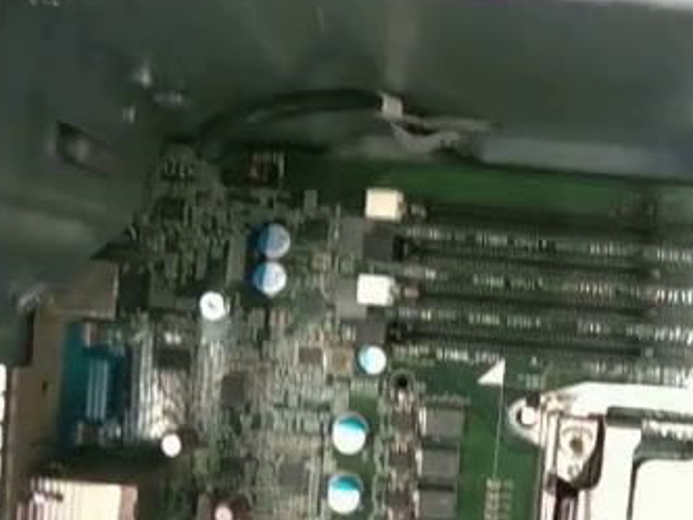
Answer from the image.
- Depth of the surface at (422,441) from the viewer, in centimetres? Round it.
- 21 centimetres
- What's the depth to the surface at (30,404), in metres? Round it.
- 0.19 metres
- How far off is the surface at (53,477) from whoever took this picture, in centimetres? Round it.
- 19 centimetres
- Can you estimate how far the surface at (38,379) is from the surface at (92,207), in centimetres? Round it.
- 6 centimetres
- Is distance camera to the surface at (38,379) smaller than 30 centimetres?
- yes
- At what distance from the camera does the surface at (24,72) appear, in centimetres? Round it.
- 11 centimetres
